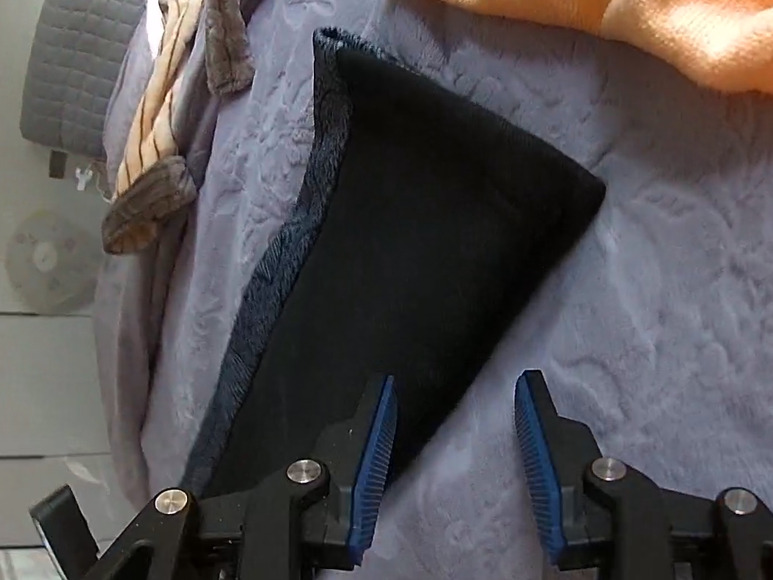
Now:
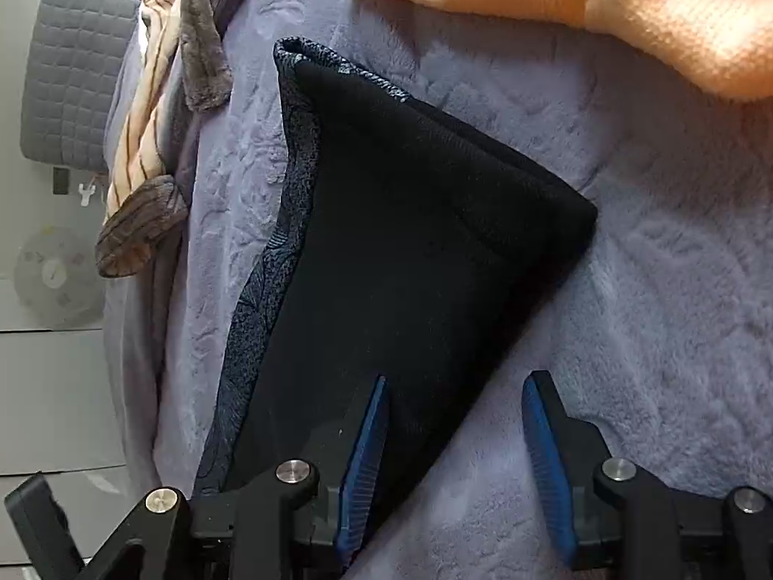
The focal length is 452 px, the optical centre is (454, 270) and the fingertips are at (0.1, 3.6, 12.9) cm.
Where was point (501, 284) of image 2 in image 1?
[520, 247]
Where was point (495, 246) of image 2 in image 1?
[515, 213]
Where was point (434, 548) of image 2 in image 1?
[440, 501]
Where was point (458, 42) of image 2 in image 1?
[487, 41]
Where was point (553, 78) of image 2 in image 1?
[570, 76]
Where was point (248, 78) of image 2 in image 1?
[273, 65]
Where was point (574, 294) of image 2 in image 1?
[581, 253]
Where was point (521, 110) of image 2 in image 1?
[541, 102]
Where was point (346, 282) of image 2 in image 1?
[371, 253]
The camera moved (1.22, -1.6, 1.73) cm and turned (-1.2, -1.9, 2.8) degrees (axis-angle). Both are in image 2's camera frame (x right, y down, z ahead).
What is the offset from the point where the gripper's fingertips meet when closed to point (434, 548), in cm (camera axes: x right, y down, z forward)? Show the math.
Match in image 1: (440, 501)
Lens distortion: too large to triangulate
Estimated depth ≈ 14.0 cm
Right of the camera ≈ -0.7 cm
Down from the camera ≈ 10.0 cm
Offset = (right, down, depth) - fingertips = (-0.7, 10.0, 14.0) - (0.1, 3.6, 12.9) = (-0.8, 6.4, 1.1) cm
Would the fingertips close on that exact spot? no
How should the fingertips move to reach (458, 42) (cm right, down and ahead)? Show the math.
Match in image 1: (487, 41)
Lens distortion: too large to triangulate
Estimated depth ≈ 13.6 cm
Right of the camera ≈ 0.1 cm
Down from the camera ≈ -7.5 cm
Offset = (right, down, depth) - fingertips = (0.1, -7.5, 13.6) - (0.1, 3.6, 12.9) = (0.0, -11.1, 0.7) cm
Would the fingertips close on that exact spot? no
